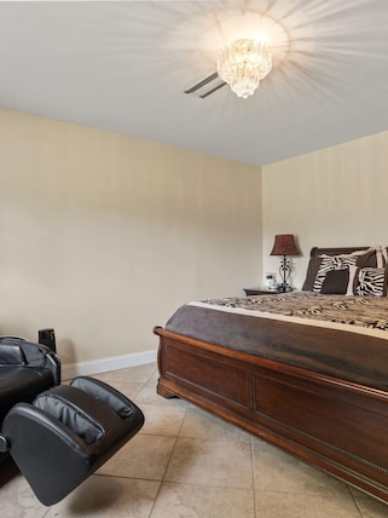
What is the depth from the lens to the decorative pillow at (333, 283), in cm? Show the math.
Opposite edges: (322, 281), (349, 281)
True size parallel to the image plane ≈ 25.1 cm
Apparent size = 349 - 322 = 27 px
Focal length ≈ 350 px
Distance from the camera = focal length · true size / apparent size = 350 · 25.1 / 27 = 325.4 cm
